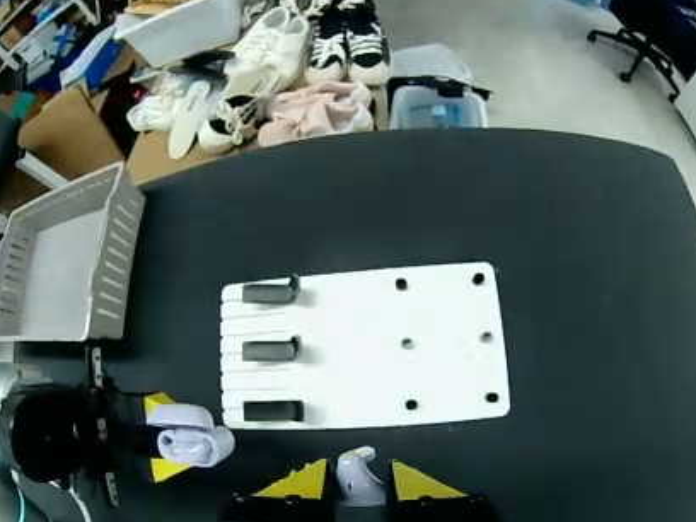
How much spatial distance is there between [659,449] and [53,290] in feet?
3.012

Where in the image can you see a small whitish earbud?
[357, 475]

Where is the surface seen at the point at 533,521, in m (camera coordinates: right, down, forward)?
(0.196, 0.262, 0.265)

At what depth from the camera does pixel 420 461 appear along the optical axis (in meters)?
0.308

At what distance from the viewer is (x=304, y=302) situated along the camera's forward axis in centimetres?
37.6

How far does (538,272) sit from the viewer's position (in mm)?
359

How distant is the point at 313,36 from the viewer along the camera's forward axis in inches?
32.88

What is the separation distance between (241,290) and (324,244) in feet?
0.352

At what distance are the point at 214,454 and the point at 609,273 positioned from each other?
439 mm

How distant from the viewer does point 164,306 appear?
413 mm

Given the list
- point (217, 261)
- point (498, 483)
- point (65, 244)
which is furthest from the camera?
point (65, 244)

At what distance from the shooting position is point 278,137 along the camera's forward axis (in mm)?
723

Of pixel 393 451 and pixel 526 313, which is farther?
pixel 526 313

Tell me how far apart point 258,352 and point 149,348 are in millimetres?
174

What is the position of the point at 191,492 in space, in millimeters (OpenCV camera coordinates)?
(-187, 258, 325)

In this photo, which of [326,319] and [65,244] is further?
[65,244]

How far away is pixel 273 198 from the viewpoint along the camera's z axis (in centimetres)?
44.0

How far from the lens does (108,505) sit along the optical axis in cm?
19.9

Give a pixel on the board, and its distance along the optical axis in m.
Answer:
(371, 348), 0.349 m
